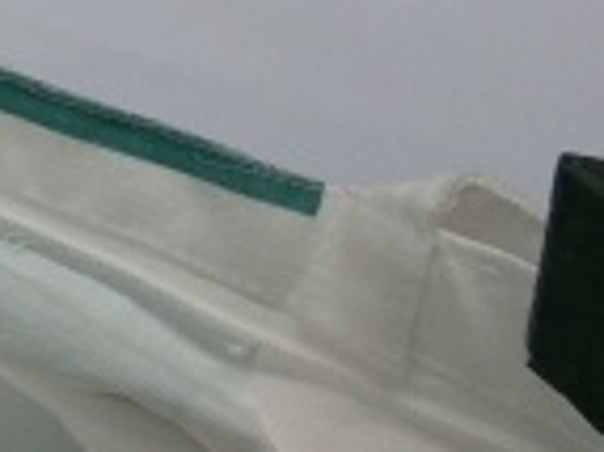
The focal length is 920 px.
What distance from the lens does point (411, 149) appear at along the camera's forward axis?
29.8 cm

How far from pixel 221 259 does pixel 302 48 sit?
158mm

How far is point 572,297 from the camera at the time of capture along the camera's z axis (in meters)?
0.112

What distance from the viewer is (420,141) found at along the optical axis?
0.990ft

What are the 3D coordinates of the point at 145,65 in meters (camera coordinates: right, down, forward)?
(-0.053, -0.055, 0.310)

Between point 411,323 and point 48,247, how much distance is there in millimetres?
76

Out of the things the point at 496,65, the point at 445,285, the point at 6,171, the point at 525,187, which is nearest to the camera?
the point at 445,285

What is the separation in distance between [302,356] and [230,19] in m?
0.185

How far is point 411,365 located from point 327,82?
0.158m

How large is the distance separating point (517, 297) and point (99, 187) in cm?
8.4

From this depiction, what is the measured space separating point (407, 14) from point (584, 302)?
10.23 inches

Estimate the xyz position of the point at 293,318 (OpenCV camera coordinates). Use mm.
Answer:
(-2, 18, 185)

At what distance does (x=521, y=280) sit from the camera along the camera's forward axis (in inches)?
6.49

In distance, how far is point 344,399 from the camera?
181 mm

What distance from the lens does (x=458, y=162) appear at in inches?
11.68

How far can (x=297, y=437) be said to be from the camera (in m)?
0.174

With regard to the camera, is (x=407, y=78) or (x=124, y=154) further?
(x=407, y=78)

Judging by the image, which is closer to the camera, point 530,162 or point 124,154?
point 124,154

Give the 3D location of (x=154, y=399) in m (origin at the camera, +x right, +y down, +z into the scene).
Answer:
(-0.027, 0.032, 0.170)

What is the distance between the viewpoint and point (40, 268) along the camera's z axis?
0.186m

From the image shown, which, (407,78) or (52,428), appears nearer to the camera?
(52,428)

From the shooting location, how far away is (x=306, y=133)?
29.7 centimetres

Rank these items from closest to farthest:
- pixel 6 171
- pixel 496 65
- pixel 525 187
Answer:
1. pixel 6 171
2. pixel 525 187
3. pixel 496 65
